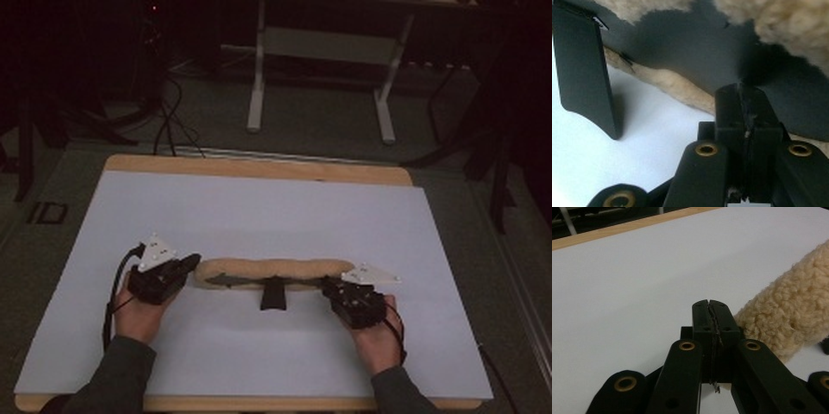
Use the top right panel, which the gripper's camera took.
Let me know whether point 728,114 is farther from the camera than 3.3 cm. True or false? True
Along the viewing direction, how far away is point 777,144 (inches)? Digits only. 2.9
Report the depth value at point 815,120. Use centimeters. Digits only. 9.4
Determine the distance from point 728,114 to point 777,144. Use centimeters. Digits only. 1.7
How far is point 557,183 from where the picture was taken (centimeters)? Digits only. 15.5
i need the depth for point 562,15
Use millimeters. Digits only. 121
